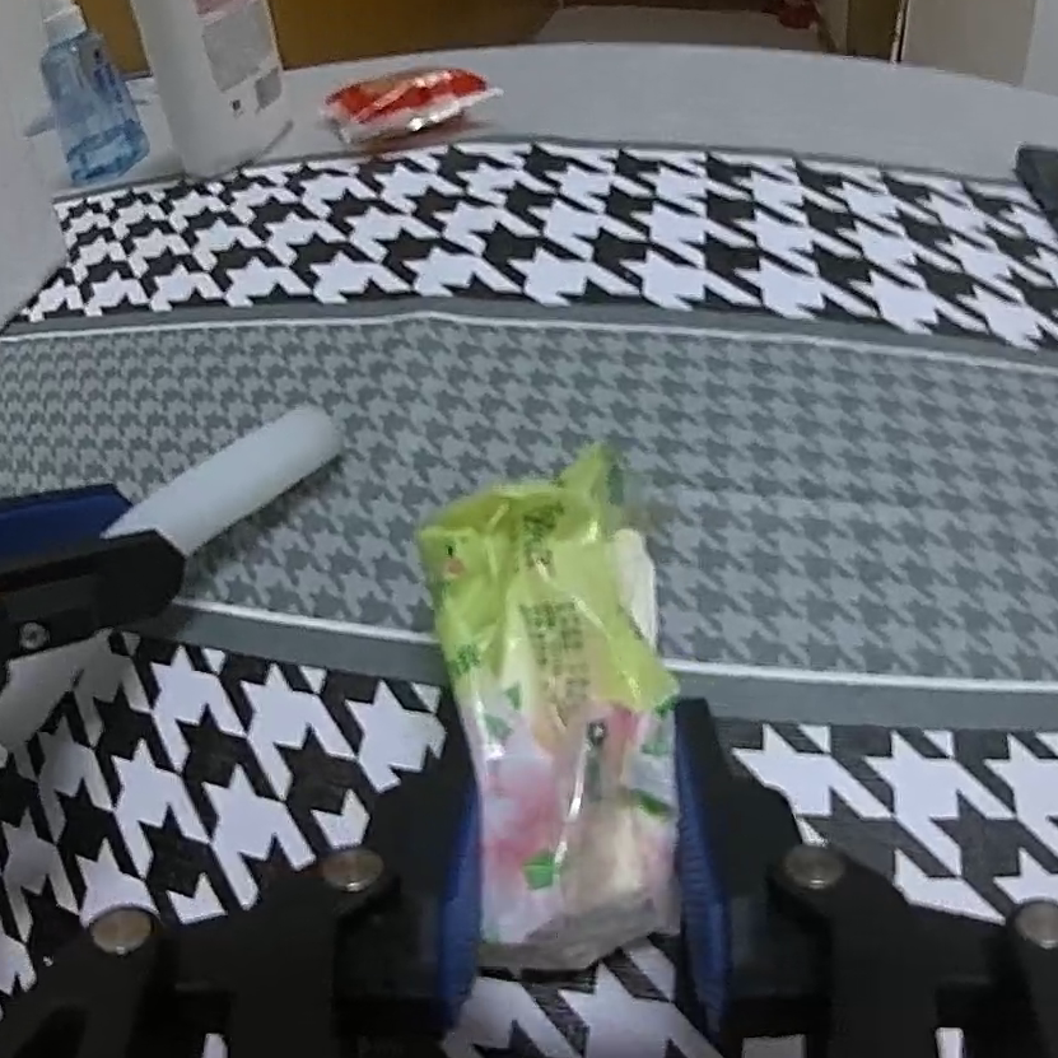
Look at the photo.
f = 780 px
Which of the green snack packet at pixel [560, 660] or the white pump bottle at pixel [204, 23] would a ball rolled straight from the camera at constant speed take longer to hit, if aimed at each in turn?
The white pump bottle
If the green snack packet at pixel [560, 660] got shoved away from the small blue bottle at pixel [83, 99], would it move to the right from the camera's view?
Yes
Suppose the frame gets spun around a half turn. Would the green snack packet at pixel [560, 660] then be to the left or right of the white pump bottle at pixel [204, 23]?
Left
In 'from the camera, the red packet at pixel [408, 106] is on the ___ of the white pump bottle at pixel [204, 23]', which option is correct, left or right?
Right
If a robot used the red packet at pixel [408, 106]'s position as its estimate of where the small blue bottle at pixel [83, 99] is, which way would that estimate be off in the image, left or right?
Right
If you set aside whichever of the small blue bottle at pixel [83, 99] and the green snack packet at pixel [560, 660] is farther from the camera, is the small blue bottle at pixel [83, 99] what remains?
No
